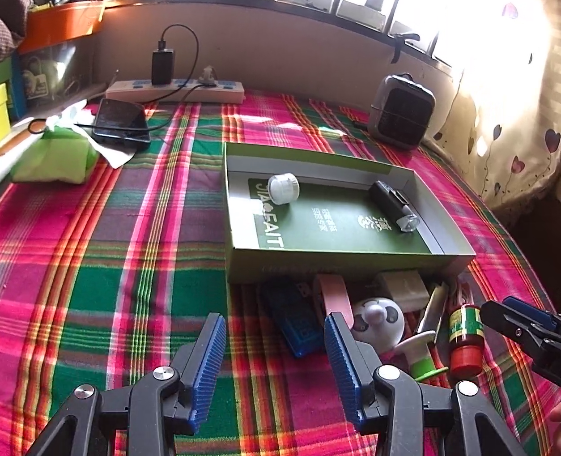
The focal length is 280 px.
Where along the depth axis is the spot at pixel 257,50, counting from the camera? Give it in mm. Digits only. 516
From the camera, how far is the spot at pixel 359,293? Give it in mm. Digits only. 200
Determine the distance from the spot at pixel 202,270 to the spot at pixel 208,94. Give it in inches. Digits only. 14.4
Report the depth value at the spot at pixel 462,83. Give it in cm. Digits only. 52.9
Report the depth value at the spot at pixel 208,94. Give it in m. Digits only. 0.429
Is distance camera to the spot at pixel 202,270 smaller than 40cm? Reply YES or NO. YES
